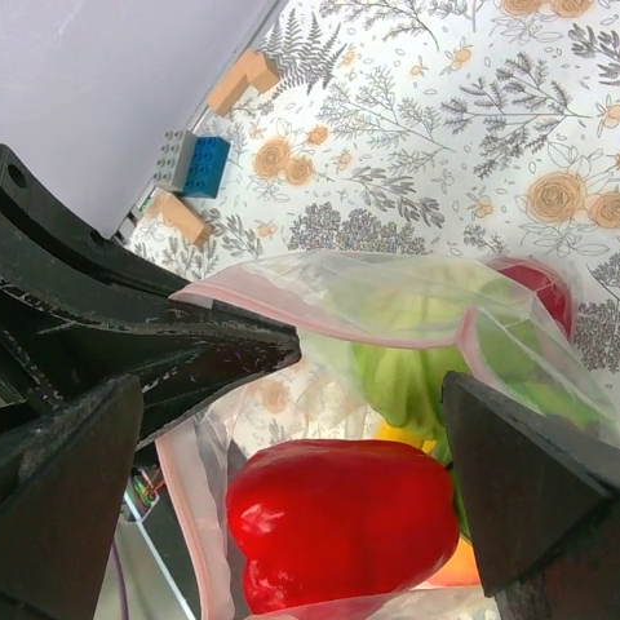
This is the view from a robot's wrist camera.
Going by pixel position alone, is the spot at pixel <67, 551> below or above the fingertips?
below

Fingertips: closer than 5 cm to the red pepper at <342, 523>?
no

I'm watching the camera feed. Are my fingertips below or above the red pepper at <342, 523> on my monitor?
above

